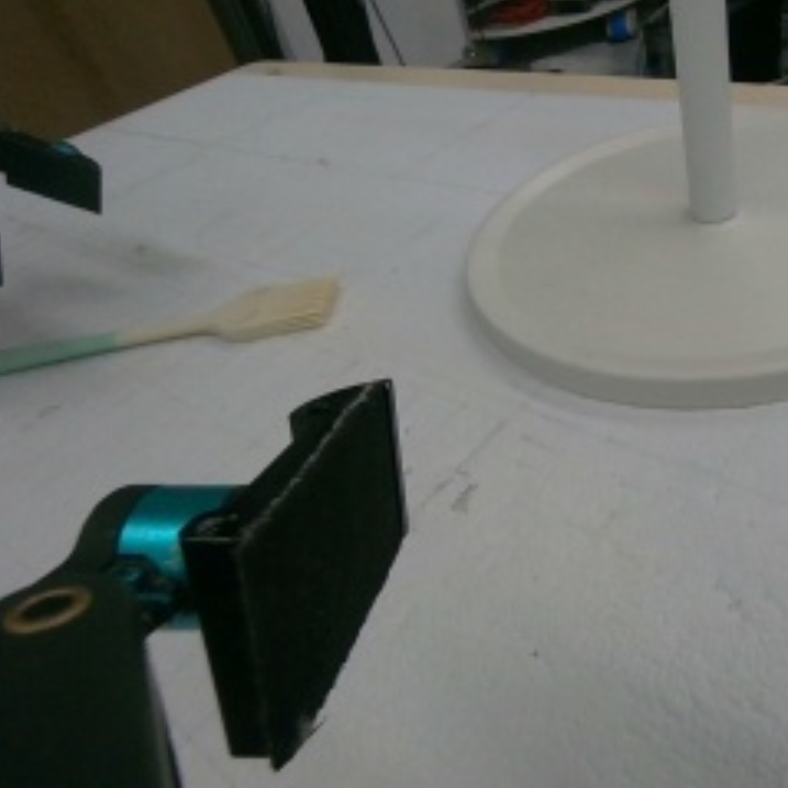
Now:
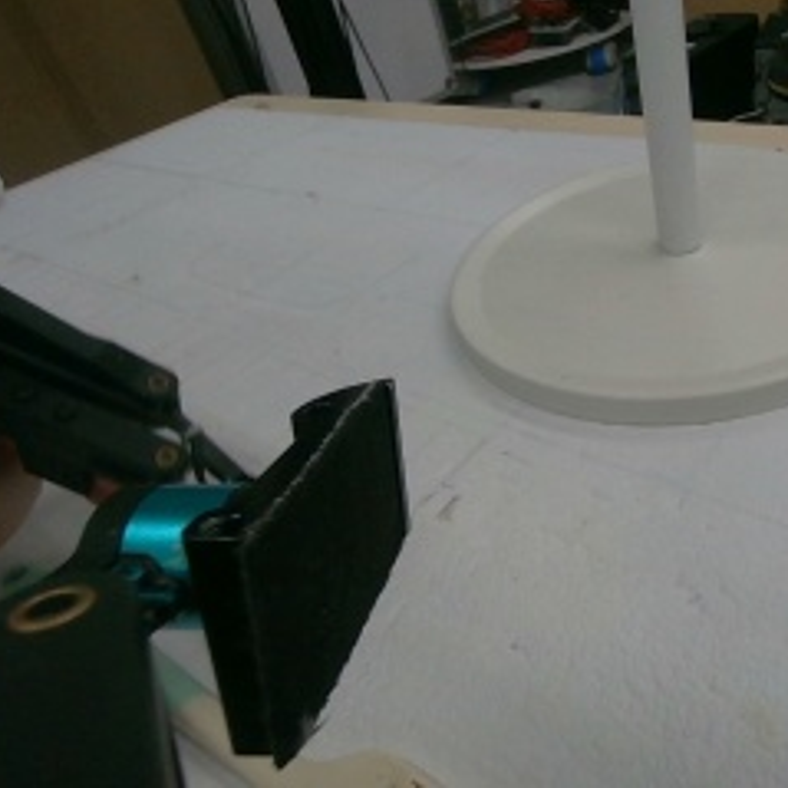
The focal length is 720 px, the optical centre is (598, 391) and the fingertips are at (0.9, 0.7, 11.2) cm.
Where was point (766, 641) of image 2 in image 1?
out of view
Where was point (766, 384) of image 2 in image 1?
out of view
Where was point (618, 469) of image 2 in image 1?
[648, 457]
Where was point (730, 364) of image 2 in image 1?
[771, 342]
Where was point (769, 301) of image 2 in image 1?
out of view
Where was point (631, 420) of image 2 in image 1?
[662, 403]
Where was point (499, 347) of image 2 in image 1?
[519, 323]
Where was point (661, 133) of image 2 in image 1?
[695, 93]
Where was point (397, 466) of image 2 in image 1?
[395, 467]
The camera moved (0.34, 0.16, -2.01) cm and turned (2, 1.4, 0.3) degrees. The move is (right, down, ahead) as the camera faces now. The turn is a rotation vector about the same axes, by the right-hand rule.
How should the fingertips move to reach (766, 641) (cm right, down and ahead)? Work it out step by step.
Same point in image 1: out of view, so can't triangulate
Depth by eye: about 17.7 cm
Right of the camera = (x - centre x) * depth / focal length = (766 - 598) * 17.7 / 720 = 4.1 cm
Down from the camera = (y - centre y) * depth / focal length = (641 - 391) * 17.7 / 720 = 6.1 cm
From the fingertips = (right, down, depth) - fingertips = (4.1, 6.1, 17.7) - (0.9, 0.7, 11.2) = (3.2, 5.4, 6.5) cm
If I closed now, would that point be between the fingertips? no
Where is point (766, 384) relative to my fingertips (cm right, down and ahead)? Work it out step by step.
Same point in image 1: out of view, so can't triangulate
Depth by eye: about 23.6 cm
Right of the camera = (x - centre x) * depth / focal length = (766 - 598) * 23.6 / 720 = 5.5 cm
Down from the camera = (y - centre y) * depth / focal length = (384 - 391) * 23.6 / 720 = -0.2 cm
From the fingertips = (right, down, depth) - fingertips = (5.5, -0.2, 23.6) - (0.9, 0.7, 11.2) = (4.6, -0.9, 12.4) cm
If I closed now, would that point be between the fingertips? no
